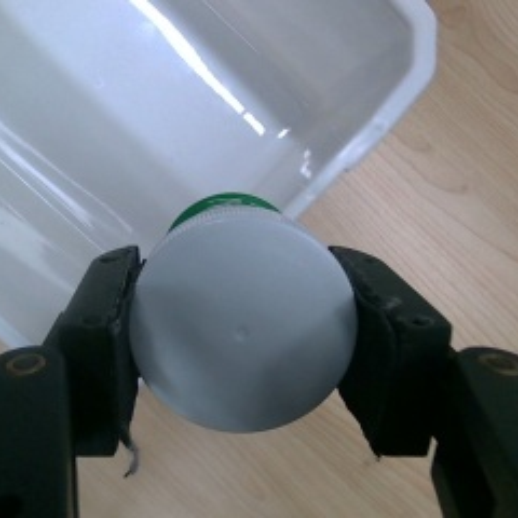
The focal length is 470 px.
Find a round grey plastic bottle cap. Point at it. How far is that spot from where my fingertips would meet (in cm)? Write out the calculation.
Where the fingertips would meet: at (232, 286), depth: about 11.2 cm
Round grey plastic bottle cap: at (242, 329), depth: about 8.4 cm
Ahead = object depth - fingertip depth = 8.4 - 11.2 = -2.8 cm
Right of the fingertips: about 0.0 cm
Down from the fingertips: about 0.6 cm
Total distance = sqrt(ahead^2 + right^2 + down^2) = sqrt((-2.8)^2 + 0.0^2 + 0.6^2) = 2.9 cm
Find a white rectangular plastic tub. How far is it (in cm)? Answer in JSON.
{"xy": [93, 119], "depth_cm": 27.7}
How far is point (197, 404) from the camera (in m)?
0.087
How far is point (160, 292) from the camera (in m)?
0.084
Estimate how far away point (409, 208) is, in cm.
27.9
